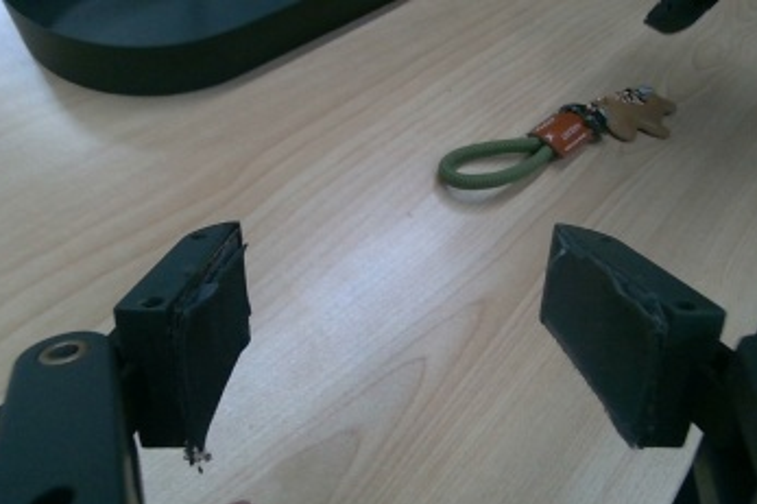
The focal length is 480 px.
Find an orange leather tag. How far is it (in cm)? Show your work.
Pixel: (563, 132)
Edge pixels: (551, 118), (574, 150)
Size in the image = sqrt((574 - 551)^2 + (150 - 118)^2) = 39 px
Physical size: about 2.3 cm
Depth = focal length * physical size / size in the image = 480 * 2.3 / 39 = 28.3 cm
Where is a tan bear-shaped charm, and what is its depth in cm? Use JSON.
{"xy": [633, 108], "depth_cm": 29.2}
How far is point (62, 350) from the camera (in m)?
0.07
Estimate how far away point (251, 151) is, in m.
0.24
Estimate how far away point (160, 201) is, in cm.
21.6
